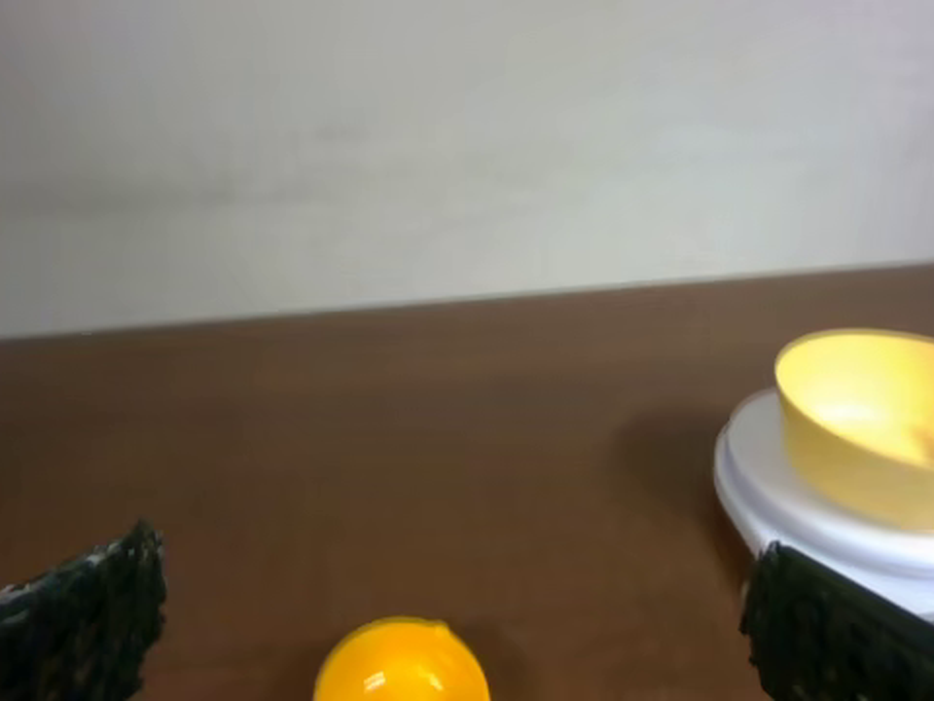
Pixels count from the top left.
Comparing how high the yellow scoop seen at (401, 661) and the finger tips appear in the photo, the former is lower.
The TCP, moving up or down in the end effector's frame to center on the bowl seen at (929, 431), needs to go 114 mm down.
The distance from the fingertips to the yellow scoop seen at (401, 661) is 182 mm.
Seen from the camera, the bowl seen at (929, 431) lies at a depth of 336 mm.
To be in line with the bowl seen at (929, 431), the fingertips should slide 249 mm right.
